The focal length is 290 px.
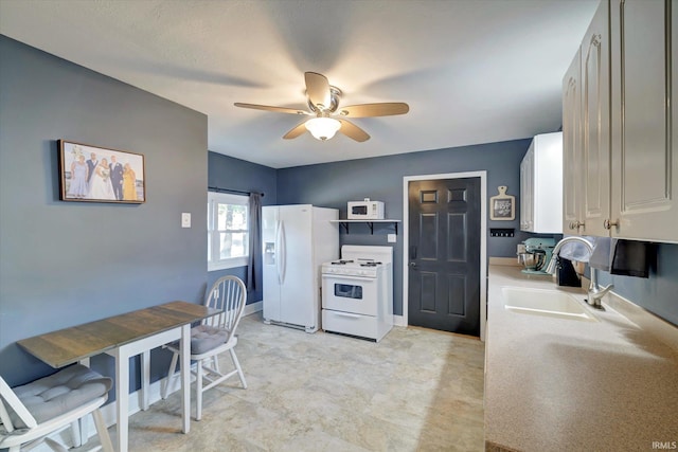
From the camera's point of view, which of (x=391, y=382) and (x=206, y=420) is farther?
(x=391, y=382)

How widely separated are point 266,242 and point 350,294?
4.59ft

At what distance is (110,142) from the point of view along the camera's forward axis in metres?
1.99

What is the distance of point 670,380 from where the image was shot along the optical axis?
924 mm

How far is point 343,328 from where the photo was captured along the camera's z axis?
3.59m

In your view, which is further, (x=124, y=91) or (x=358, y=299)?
(x=358, y=299)

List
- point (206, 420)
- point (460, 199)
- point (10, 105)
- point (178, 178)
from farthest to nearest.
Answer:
1. point (460, 199)
2. point (178, 178)
3. point (206, 420)
4. point (10, 105)

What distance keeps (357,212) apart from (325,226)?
49cm

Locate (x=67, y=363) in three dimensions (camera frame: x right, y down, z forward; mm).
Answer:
(-1293, 655, 1371)

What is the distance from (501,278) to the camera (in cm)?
258

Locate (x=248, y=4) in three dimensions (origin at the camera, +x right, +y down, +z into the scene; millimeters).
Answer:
(-409, -1000, 1302)

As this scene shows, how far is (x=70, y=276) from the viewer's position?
1797 millimetres

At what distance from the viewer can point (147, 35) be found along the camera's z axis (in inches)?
59.9

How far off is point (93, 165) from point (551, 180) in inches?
131

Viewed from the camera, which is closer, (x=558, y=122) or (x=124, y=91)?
(x=124, y=91)

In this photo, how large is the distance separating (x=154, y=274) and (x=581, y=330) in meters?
2.74

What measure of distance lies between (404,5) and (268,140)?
2281 mm

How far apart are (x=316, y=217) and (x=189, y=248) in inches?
65.7

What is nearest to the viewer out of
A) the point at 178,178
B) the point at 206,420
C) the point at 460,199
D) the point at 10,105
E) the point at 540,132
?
the point at 10,105

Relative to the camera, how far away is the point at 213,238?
3.93 metres

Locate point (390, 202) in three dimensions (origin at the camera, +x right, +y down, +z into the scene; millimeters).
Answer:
(718, -326, 4027)

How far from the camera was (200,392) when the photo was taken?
206 centimetres

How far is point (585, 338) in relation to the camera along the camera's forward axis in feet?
4.19
